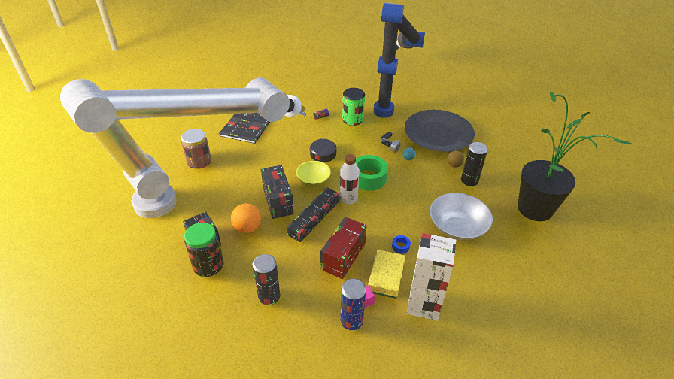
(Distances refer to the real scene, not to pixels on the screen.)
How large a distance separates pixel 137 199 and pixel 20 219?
0.323 m

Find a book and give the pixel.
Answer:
[244, 127]

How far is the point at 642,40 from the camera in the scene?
85.59 inches

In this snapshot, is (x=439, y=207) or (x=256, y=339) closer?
(x=256, y=339)

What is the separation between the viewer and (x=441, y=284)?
1051 mm

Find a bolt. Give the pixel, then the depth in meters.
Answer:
(392, 145), 1.566 meters

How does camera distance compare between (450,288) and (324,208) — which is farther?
(324,208)

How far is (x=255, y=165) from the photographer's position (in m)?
1.537

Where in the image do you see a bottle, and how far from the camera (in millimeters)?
(349,180), 1353 millimeters

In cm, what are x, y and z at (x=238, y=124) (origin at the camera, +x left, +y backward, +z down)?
(33.7, -167.4, -22.2)

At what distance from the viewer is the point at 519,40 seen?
7.074 feet

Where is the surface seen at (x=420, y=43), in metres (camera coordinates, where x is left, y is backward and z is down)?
(-0.297, -1.742, -0.519)

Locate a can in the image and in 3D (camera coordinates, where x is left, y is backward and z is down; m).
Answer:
(266, 279), at (0.157, -1.096, 0.201)

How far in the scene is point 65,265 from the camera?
1249 mm

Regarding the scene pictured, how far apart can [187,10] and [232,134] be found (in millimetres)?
1045

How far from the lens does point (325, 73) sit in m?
1.941

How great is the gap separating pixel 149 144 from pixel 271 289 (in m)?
0.767

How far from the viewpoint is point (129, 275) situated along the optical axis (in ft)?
4.029

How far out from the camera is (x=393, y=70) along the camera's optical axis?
1599 mm

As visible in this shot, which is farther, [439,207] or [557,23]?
[557,23]

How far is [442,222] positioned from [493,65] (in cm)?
94.0
